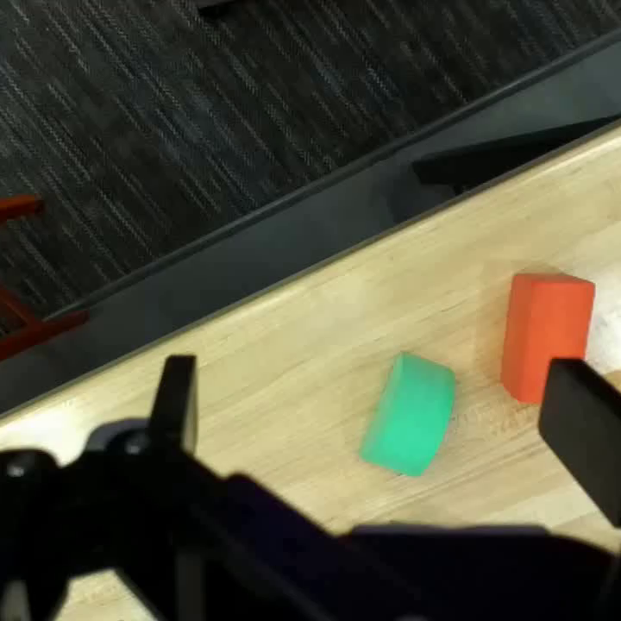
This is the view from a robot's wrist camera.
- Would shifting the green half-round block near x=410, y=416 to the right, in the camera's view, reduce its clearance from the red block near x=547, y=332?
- Yes
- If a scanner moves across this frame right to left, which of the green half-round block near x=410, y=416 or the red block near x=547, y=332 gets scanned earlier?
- The red block
